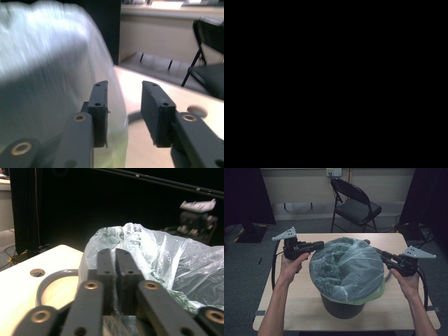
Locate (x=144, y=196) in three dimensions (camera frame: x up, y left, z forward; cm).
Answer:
(40.5, -23.7, 114.4)

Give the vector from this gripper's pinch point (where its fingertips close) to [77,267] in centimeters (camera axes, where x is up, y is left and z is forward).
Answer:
(-5.5, 13.7, 47.6)

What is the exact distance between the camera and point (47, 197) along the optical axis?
1421 millimetres

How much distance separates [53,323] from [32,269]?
52.8 cm

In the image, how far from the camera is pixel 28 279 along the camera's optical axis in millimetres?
464

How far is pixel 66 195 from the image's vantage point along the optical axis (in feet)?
4.504

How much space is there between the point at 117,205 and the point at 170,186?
1.310ft

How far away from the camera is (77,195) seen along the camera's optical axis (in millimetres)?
1334

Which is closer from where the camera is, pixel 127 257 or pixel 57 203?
pixel 127 257

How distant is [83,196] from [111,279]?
135.9cm

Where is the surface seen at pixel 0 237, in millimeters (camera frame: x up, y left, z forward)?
(166, 1228, 1556)

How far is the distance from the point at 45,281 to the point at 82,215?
3.352 ft

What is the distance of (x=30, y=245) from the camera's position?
4.944ft

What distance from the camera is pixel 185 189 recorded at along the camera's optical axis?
3.394 feet

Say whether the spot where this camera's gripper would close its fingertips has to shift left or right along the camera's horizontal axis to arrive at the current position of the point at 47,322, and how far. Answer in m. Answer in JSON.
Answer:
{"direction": "left", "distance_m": 0.020}

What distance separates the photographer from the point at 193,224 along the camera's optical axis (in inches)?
12.82

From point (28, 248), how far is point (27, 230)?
0.203 meters

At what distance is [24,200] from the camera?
1275 millimetres

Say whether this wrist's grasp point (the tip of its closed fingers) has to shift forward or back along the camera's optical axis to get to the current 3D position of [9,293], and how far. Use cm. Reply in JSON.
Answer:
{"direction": "forward", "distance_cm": 28.1}

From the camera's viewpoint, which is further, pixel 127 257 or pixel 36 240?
pixel 36 240

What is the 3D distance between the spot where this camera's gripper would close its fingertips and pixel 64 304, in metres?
0.357

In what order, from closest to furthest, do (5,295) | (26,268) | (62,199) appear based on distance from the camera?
1. (5,295)
2. (26,268)
3. (62,199)

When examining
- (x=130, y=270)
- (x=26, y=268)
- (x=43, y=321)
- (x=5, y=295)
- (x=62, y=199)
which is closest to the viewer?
(x=43, y=321)

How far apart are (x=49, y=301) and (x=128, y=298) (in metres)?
0.395

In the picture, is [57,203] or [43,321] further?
[57,203]

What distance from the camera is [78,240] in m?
1.477

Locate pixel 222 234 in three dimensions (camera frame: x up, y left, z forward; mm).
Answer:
(116, -742, 1093)
